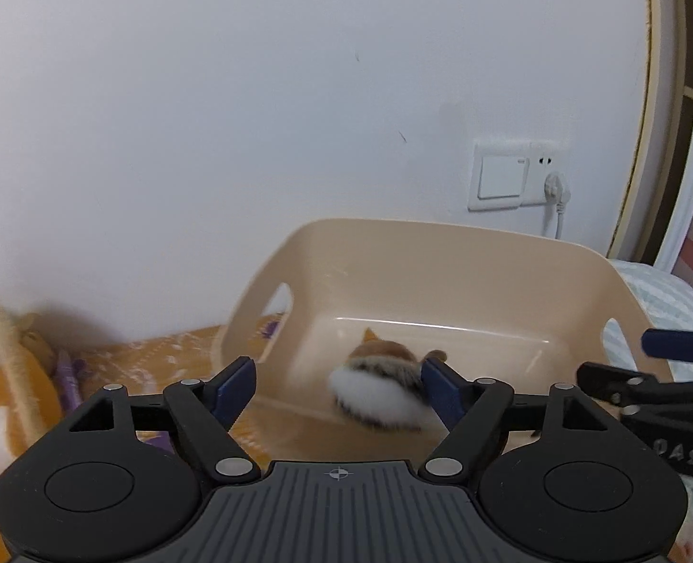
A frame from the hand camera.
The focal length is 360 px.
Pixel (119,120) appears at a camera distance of 23.8 cm.
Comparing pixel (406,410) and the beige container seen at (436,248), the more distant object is the beige container seen at (436,248).
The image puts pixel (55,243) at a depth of 27.2 cm.
